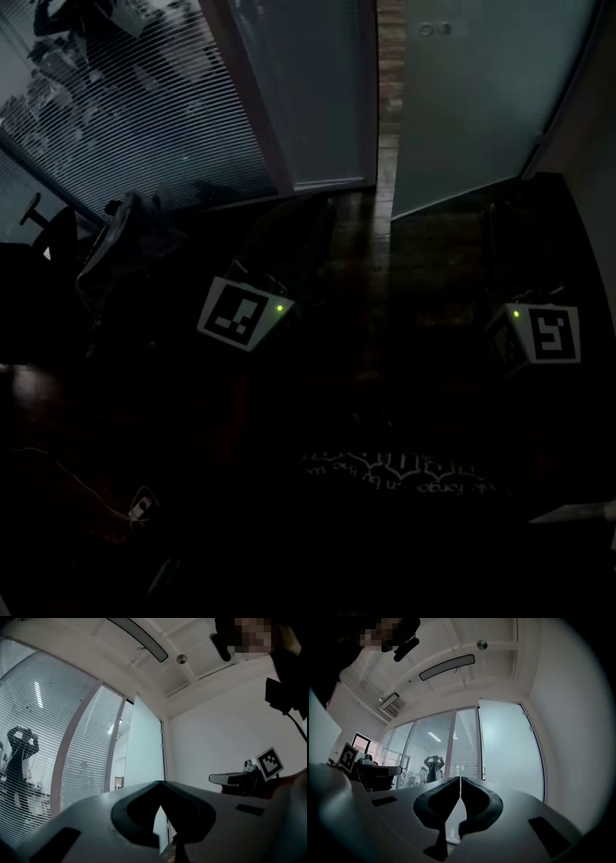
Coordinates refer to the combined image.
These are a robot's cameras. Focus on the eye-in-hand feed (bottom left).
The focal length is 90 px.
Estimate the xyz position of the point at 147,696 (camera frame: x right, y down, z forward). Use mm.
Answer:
(-142, -954, 1736)

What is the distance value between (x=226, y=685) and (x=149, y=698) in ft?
5.838

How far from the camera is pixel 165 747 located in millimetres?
1578

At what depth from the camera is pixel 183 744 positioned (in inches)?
62.80

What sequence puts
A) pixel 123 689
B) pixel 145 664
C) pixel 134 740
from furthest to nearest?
pixel 145 664 > pixel 123 689 > pixel 134 740

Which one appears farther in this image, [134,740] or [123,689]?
[123,689]

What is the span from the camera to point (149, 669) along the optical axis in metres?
1.919

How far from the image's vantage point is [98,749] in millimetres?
784

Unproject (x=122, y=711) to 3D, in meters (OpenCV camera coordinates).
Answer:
(-0.438, -0.407, 1.144)

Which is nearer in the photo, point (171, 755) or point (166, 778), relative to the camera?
point (166, 778)

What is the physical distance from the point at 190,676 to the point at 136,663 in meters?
1.460

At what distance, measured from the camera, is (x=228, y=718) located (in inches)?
43.62

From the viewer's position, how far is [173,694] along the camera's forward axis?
7.844 feet

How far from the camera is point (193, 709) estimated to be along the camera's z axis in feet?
5.414

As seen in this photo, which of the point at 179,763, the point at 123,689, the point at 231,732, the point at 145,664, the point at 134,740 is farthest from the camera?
the point at 145,664

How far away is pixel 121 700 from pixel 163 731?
962 mm

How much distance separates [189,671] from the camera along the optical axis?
1.703 meters

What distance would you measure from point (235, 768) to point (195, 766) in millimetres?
632

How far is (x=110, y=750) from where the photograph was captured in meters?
0.862

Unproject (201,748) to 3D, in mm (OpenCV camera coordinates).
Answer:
(806, 135, 1327)

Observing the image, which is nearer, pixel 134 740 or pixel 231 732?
pixel 134 740

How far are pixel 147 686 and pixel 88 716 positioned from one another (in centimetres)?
162.9

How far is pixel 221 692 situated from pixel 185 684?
1206 mm
